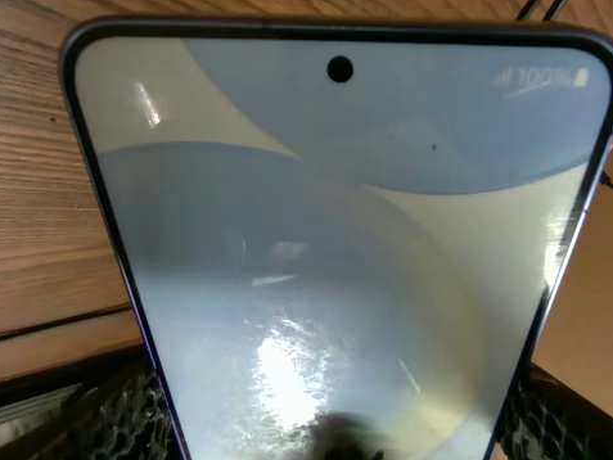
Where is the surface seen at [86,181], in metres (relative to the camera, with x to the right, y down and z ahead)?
(-0.090, -0.020, 0.181)

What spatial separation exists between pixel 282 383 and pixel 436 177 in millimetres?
54

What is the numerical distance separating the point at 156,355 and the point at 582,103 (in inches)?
3.42

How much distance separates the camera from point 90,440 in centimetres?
6.6

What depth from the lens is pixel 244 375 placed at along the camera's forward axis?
0.088 metres

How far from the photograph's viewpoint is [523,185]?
0.196 ft

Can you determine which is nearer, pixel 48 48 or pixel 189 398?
pixel 189 398

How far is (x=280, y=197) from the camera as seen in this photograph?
2.60 inches

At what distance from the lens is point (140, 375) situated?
8.3 centimetres

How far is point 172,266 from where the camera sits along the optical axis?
0.249 ft

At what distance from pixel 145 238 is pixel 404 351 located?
0.168 ft

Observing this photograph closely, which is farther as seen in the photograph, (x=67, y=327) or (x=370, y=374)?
(x=67, y=327)

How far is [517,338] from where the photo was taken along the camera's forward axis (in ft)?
0.243

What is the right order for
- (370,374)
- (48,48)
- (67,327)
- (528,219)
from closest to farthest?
(528,219) → (370,374) → (48,48) → (67,327)

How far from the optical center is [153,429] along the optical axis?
0.086 m

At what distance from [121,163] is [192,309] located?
0.096 ft

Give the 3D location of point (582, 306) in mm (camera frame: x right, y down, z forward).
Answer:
(476, 132, 673)

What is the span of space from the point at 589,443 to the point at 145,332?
0.261ft

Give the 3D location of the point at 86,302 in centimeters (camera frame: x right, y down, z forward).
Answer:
(-14.1, 4.7, 28.2)

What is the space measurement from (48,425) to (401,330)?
5.9cm

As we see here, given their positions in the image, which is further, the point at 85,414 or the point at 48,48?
the point at 48,48

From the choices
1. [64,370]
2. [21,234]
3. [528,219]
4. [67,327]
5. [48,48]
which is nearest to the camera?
[528,219]

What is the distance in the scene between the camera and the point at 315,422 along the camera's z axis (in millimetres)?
93
